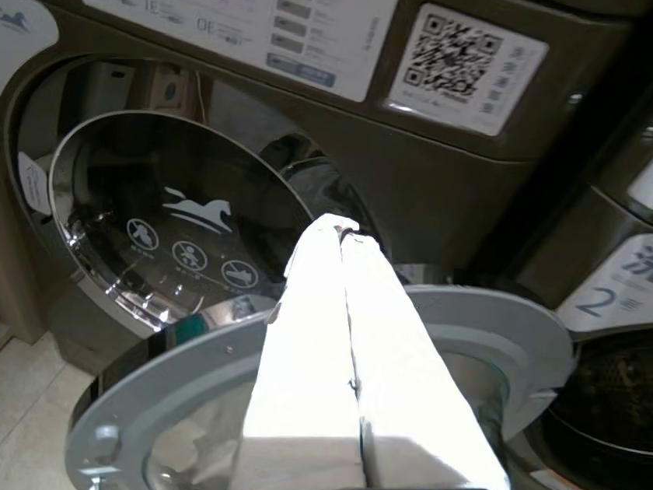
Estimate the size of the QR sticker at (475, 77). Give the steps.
Physical size ≈ 9.7 cm
Opposite edges: (405, 53), (522, 94)
Size in pixels = √((522 − 405)² + (94 − 53)²) = 124 px
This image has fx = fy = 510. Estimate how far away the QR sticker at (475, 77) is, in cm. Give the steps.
Distance from the camera = focal length × physical size / size in pixels = 510 × 9.7 / 124 = 39.9 cm
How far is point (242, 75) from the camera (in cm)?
46.8
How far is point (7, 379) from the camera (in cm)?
121.0
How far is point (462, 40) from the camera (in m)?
0.379
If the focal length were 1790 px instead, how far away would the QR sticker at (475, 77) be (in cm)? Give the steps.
Distance from the camera = focal length × physical size / size in pixels = 1790 × 9.7 / 124 = 140.0 cm
